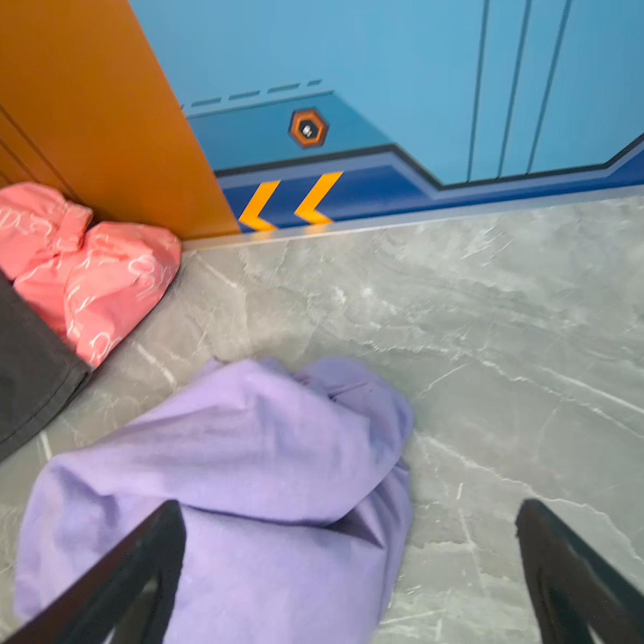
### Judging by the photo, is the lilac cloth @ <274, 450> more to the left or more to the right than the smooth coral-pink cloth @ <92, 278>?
Right.

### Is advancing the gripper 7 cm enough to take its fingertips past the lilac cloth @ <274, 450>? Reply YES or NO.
NO.

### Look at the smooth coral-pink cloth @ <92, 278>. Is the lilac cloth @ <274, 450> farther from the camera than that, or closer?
Closer.

